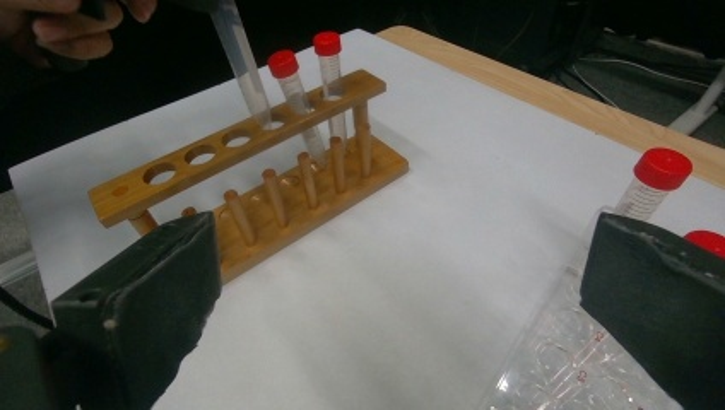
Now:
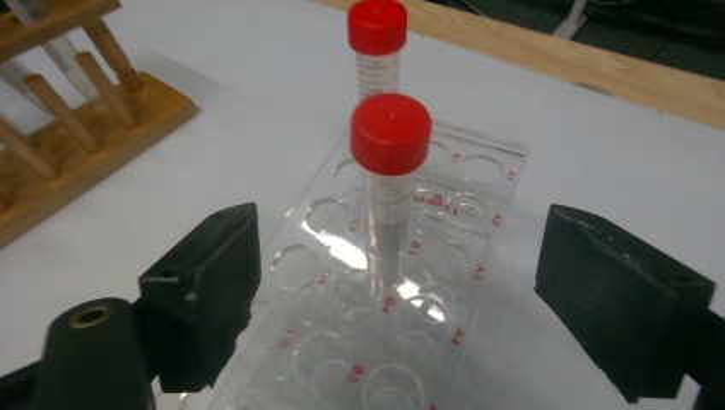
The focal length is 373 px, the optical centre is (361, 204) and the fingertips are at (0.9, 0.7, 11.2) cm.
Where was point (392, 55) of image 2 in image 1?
[671, 190]
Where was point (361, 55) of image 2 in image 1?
[646, 186]
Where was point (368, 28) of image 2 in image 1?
[661, 171]
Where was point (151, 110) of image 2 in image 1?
[378, 164]
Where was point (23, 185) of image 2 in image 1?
[293, 209]
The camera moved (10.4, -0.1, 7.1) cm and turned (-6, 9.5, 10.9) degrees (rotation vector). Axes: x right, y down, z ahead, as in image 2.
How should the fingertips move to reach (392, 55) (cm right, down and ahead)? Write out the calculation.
Same point in image 1: (671, 190)
Lens distortion: small
With the camera's turn undone = (671, 190) rotated by (6, -9.5, -10.9) degrees = (572, 107)
Parallax in x = 572 - 392 = 180 px
Pixels from centre = 572 - 361 = 211 px
Depth = (focal length * move right - pixels from centre * move ahead) / parallax = (373 * 10.4 - 211 * 7.1) / 180 = (3879.2 - 1498.1) / 180 = 2381.1 / 180 = 13.2 cm
Right of the camera = (x - centre x) * depth / focal length = (392 - 361) * 13.2 / 373 = 1.1 cm
Down from the camera = (y - centre y) * depth / focal length = (55 - 204) * 13.2 / 373 = -5.3 cm
Offset = (right, down, depth) - fingertips = (1.1, -5.3, 13.2) - (0.9, 0.7, 11.2) = (0.2, -6.0, 2.0) cm
Is that point where the fingertips would close? no
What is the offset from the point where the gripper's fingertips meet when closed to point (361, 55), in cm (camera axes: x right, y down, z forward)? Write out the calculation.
Same point in image 1: (646, 186)
Lens distortion: small
With the camera's turn undone = (646, 186) rotated by (6, -9.5, -10.9) degrees = (551, 107)
Parallax in x = 551 - 361 = 190 px
Pixels from centre = 551 - 361 = 190 px
Depth = (focal length * move right - pixels from centre * move ahead) / parallax = (373 * 10.4 - 190 * 7.1) / 190 = (3879.2 - 1349) / 190 = 2530.2 / 190 = 13.3 cm
Right of the camera = (x - centre x) * depth / focal length = (361 - 361) * 13.3 / 373 = 0.0 cm
Down from the camera = (y - centre y) * depth / focal length = (55 - 204) * 13.3 / 373 = -5.3 cm
Offset = (right, down, depth) - fingertips = (0.0, -5.3, 13.3) - (0.9, 0.7, 11.2) = (-0.9, -6.0, 2.1) cm
Is that point where the fingertips would close? no
